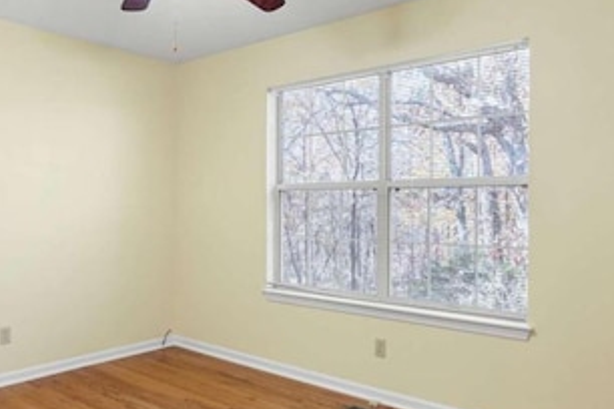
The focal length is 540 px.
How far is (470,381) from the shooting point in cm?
321

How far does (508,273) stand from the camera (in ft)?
10.5

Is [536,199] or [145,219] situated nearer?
[536,199]

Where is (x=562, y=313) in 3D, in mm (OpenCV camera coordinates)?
(1288, 566, 2943)

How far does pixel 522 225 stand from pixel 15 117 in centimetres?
334

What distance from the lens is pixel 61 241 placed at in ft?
12.9

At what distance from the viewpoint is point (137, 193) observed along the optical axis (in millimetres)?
4490

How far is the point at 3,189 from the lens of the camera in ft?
11.7

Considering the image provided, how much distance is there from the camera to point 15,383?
3552 mm

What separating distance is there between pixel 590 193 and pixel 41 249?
349 cm

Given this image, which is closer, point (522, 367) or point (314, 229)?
point (522, 367)

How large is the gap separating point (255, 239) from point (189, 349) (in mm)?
1201

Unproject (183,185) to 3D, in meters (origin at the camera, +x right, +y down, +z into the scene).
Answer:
(-1.12, -0.17, 4.75)

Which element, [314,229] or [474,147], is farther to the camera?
[314,229]

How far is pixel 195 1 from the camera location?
3.34 metres

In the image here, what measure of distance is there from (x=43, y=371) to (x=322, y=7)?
320 centimetres

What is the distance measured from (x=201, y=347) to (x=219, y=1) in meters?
2.76

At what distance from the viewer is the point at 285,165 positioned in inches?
167

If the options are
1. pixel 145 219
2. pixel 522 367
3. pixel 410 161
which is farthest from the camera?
pixel 145 219

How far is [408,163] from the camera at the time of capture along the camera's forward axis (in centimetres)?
360

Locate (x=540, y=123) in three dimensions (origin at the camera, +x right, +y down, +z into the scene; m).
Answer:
(1.21, -0.42, 3.05)

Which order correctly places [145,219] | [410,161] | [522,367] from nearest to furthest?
[522,367] → [410,161] → [145,219]

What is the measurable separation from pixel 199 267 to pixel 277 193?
101 cm
